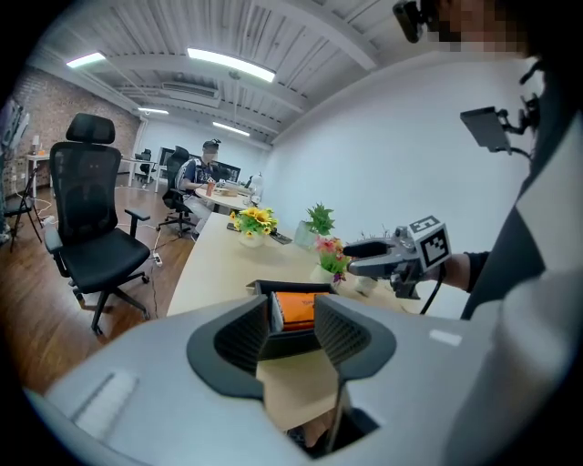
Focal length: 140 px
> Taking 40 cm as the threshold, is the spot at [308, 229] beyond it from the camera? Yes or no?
yes
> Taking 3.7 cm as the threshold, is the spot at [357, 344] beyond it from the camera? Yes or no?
yes
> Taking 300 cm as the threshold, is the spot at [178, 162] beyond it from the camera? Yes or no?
no
